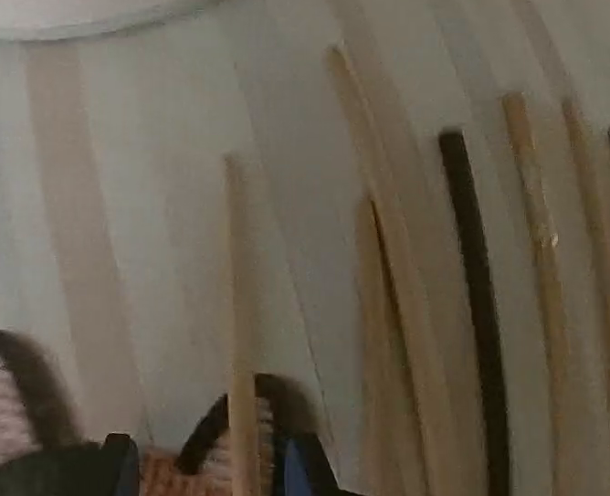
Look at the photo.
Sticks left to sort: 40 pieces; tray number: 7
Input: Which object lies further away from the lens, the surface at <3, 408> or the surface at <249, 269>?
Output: the surface at <249, 269>
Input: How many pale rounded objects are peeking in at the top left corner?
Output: Just one
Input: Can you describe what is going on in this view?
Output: Several long, thin sticks, mostly pale wood with a very dark one among them, are spread over a surface with soft beige and grey stripes. Part of a pale rounded object shows at the top left. Along the bottom there are dark gripper parts and some pinkish, ribbed material with dark curved shapes.
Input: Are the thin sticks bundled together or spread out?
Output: Spread
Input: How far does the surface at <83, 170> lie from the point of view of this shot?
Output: about 13.7 cm
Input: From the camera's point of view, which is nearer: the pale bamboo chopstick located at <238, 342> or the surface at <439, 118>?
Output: the pale bamboo chopstick located at <238, 342>
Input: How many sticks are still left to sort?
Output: There are 40 pieces left to sort.
